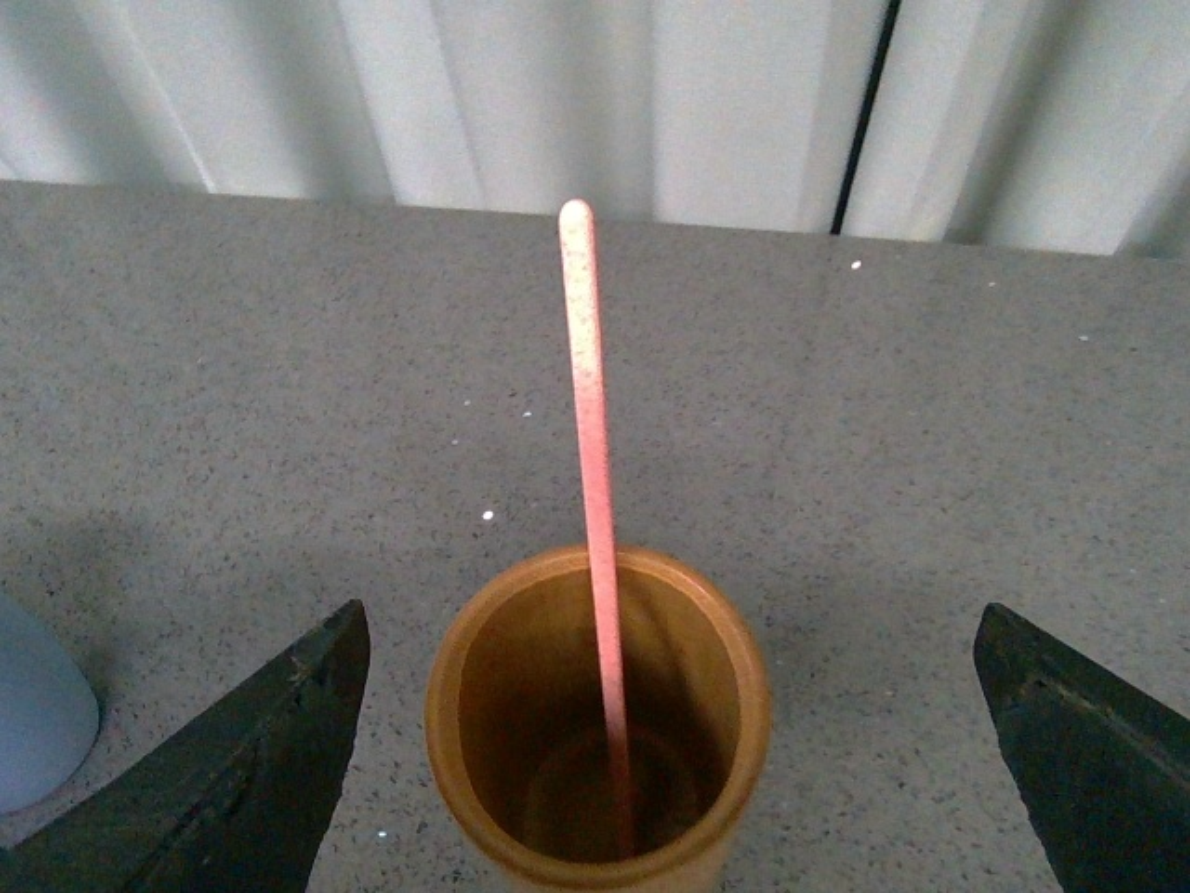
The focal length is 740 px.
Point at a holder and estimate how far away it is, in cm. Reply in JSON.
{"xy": [450, 735], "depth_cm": 17.1}
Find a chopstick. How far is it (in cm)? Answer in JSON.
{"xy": [592, 467], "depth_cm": 17.3}
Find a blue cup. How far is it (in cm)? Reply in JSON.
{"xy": [34, 707], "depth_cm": 25.8}
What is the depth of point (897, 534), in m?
0.34
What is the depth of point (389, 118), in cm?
50.2
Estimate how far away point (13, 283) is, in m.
0.50
